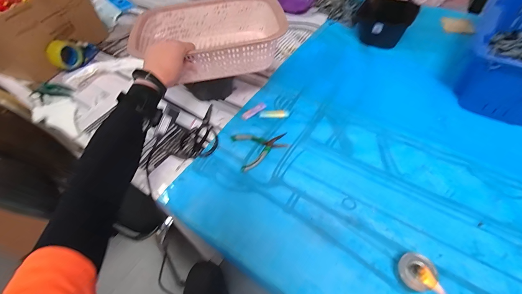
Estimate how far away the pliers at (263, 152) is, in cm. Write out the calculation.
Edges: (231, 136), (284, 136)
True span parallel to the image plane ≈ 13.7 cm
Span in pixels = 284 − 231 = 53 px
Focal length ≈ 260 px
Distance from the camera = focal length × true span / span in pixels = 260 × 13.7 / 53 = 67.2 cm
